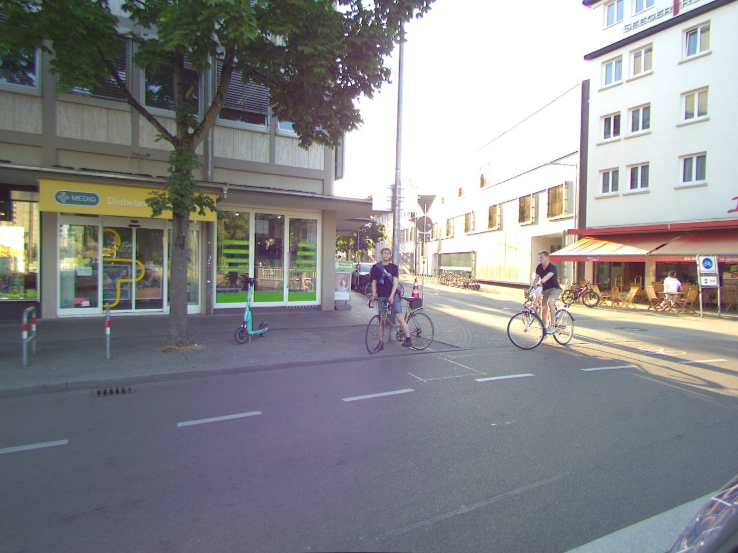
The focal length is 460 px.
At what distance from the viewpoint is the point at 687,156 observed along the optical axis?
21.5 meters

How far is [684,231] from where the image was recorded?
21.3 metres

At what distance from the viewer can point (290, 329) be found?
1051 centimetres

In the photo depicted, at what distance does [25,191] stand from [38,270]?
1.74 metres

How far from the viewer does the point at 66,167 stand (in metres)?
9.13

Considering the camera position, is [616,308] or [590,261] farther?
[590,261]

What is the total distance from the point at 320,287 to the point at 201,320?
13.2ft

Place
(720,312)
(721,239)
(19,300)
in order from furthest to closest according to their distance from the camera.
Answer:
(721,239)
(720,312)
(19,300)

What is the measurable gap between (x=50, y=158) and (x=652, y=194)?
80.6 ft

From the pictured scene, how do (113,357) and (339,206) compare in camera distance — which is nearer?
(113,357)

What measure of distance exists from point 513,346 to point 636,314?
32.7ft

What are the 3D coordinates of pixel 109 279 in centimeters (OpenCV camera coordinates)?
(-671, 9, 1168)

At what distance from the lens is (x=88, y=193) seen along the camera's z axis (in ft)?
31.4

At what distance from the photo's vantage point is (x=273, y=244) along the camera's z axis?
1387 cm

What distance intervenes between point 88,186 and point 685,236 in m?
22.4

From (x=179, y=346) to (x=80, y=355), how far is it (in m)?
1.47

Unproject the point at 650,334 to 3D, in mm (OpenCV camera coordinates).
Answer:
(6382, 1269, 10550)

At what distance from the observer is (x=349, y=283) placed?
1501 centimetres

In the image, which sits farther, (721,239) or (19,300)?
(721,239)

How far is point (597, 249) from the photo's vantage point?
22.2m

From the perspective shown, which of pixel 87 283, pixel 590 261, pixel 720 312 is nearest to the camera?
pixel 87 283

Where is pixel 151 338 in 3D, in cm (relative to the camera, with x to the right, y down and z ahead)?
(-425, 116, 887)

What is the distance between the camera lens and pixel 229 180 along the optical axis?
41.7 ft
